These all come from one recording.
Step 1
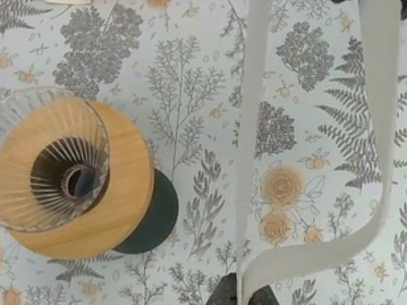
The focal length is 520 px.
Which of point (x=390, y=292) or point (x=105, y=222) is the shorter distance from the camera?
point (x=105, y=222)
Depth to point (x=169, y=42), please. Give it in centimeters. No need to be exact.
about 57 cm
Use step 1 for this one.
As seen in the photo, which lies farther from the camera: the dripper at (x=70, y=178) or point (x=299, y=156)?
point (x=299, y=156)
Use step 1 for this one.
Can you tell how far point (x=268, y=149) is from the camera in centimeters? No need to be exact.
about 52 cm
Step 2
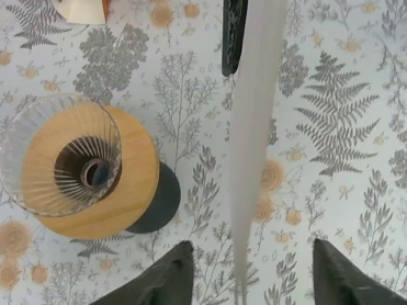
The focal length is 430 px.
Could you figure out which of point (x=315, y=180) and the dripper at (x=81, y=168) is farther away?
point (x=315, y=180)
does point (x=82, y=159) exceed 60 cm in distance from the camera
no
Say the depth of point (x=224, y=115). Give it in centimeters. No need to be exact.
about 53 cm
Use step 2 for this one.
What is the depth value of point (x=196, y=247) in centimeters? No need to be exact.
about 49 cm
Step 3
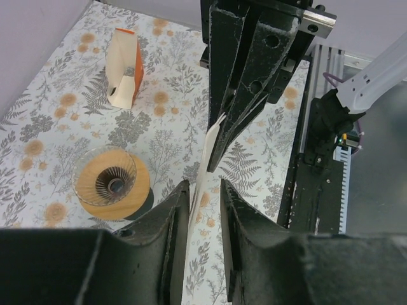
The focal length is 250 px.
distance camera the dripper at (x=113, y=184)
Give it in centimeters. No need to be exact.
about 43 cm
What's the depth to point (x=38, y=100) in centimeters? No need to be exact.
about 64 cm
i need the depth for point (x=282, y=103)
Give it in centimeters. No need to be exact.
about 68 cm
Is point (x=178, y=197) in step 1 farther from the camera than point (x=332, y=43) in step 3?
no
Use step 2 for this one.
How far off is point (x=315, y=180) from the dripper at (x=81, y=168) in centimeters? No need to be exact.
about 25 cm
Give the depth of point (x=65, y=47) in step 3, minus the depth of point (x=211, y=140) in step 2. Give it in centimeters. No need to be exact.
18 cm
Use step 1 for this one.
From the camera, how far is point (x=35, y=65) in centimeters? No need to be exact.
about 59 cm
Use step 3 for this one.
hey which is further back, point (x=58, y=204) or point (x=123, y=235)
point (x=58, y=204)
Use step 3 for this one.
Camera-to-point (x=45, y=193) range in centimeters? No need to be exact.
about 55 cm
